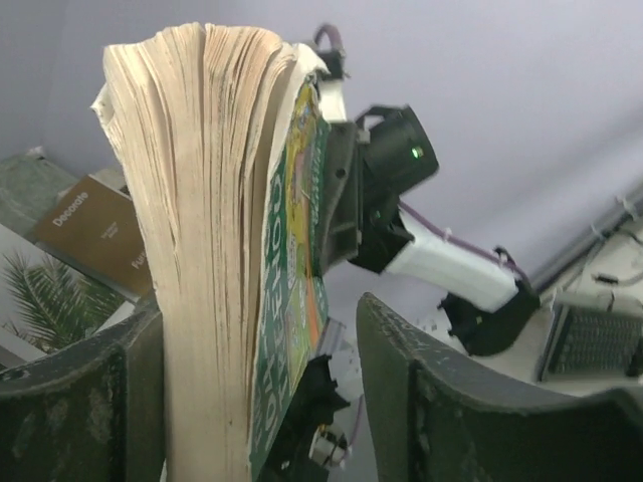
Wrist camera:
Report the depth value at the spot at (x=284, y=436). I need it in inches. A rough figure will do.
27 in
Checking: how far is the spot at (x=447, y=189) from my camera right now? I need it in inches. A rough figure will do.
31 in
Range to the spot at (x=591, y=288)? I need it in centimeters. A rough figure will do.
78 cm
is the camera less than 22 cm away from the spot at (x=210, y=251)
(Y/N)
Y
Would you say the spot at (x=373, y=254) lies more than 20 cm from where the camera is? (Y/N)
Y
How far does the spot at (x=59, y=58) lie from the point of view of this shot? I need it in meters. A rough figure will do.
0.82 m
